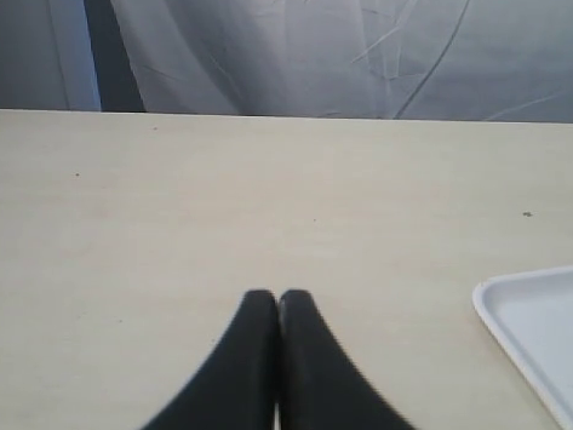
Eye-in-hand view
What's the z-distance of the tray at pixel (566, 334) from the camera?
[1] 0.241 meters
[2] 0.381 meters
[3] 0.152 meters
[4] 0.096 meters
[2] 0.381 meters
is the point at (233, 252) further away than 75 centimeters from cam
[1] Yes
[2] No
[2] No
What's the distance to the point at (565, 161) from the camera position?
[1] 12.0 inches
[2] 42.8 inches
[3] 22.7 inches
[3] 22.7 inches
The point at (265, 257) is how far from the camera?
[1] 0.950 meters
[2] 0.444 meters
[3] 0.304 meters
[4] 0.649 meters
[2] 0.444 meters
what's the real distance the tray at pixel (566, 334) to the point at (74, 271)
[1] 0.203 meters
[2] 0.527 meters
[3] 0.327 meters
[3] 0.327 meters
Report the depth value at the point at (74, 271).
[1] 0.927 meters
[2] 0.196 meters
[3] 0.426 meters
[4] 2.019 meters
[3] 0.426 meters
